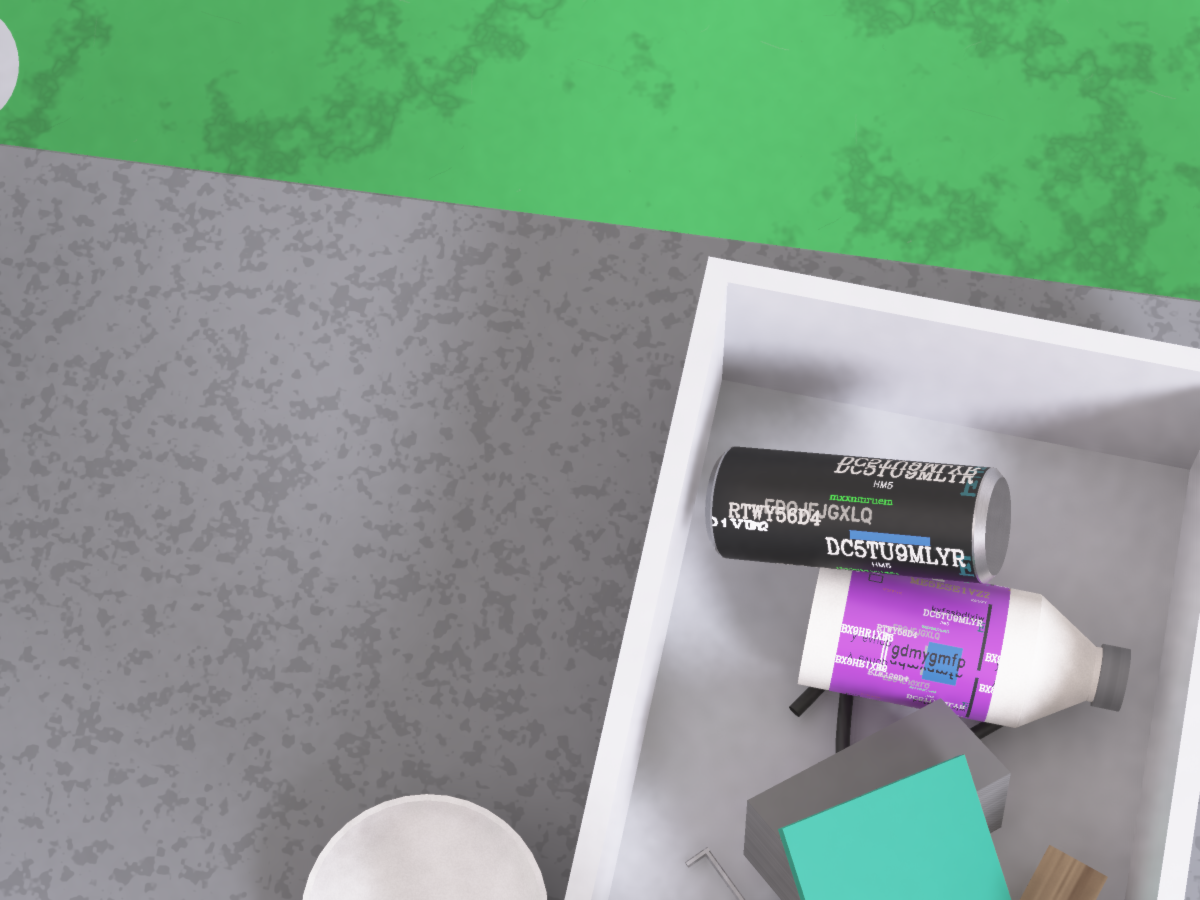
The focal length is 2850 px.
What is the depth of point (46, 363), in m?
1.457
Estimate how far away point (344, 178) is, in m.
2.375
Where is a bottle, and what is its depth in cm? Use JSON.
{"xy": [955, 648], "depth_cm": 131.9}
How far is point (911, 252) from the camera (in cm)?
234.1
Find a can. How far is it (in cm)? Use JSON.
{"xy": [859, 514], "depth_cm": 129.5}
